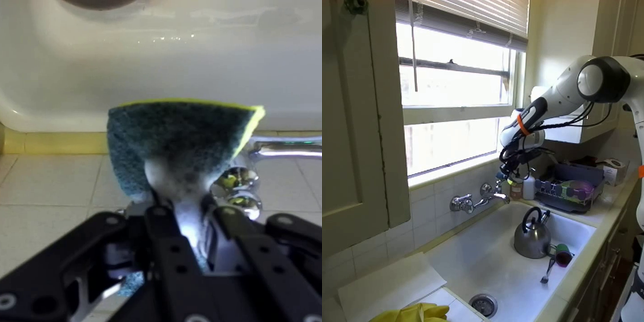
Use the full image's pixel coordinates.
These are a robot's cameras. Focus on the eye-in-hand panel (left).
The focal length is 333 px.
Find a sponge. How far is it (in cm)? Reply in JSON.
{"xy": [179, 129], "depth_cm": 14.2}
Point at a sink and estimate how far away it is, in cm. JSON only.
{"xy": [229, 77], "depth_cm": 44.7}
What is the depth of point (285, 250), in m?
0.11
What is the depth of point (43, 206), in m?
0.34
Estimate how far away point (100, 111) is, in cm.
41.5
